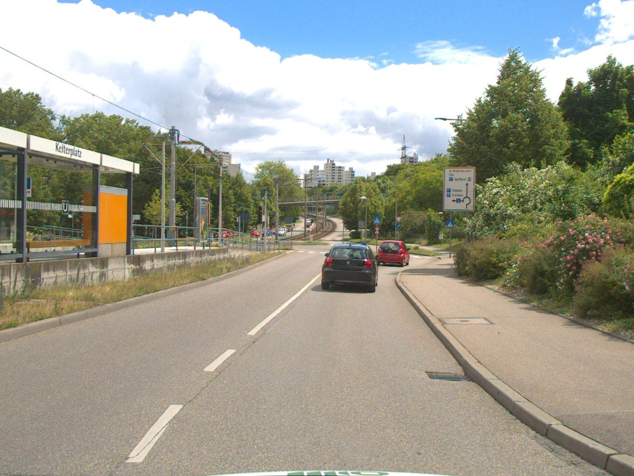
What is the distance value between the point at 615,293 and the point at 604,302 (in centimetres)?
35

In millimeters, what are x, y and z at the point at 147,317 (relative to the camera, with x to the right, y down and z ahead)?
(-3222, 1434, 12151)

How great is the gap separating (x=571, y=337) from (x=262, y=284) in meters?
12.9

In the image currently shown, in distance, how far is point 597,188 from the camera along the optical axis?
85.4 ft

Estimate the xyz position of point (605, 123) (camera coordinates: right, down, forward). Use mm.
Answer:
(17915, -6773, 40067)

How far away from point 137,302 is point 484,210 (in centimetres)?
1755

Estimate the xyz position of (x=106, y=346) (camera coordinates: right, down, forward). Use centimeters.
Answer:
(-293, 144, 887)

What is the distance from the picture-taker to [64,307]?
37.1ft

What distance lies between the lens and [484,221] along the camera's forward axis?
27538 millimetres

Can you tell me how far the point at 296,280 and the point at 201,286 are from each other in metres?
5.08

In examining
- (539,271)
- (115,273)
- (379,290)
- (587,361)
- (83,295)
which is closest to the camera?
(587,361)

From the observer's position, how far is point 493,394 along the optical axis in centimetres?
683

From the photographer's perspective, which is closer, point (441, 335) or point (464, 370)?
point (464, 370)

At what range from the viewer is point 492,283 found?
69.3ft

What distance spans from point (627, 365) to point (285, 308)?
8187 millimetres

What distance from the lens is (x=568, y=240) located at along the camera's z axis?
46.6 feet

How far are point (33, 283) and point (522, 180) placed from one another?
19546mm

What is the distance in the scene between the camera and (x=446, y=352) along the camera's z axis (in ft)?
30.8

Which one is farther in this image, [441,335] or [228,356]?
[441,335]

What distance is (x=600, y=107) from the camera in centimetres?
4025

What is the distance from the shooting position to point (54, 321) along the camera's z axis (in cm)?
1015

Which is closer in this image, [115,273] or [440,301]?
[440,301]

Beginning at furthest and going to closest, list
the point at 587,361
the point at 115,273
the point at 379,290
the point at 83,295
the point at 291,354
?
1. the point at 379,290
2. the point at 115,273
3. the point at 83,295
4. the point at 291,354
5. the point at 587,361
